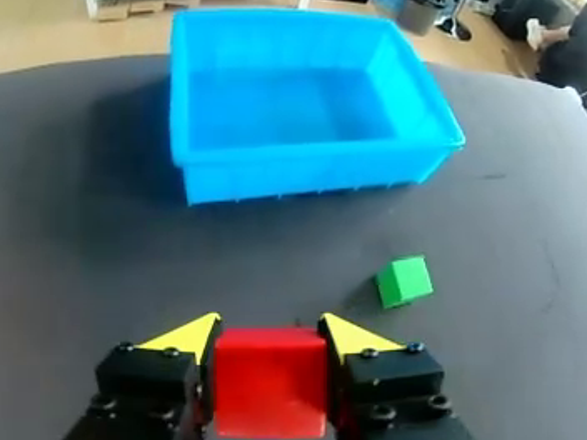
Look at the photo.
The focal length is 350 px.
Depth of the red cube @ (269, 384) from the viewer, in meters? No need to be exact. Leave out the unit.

0.09

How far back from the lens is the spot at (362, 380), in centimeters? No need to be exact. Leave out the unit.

7

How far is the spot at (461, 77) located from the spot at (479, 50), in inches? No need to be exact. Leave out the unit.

77

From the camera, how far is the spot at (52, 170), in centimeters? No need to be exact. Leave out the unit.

25

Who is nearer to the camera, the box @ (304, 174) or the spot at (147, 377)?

spot at (147, 377)

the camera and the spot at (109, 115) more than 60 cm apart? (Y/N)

N

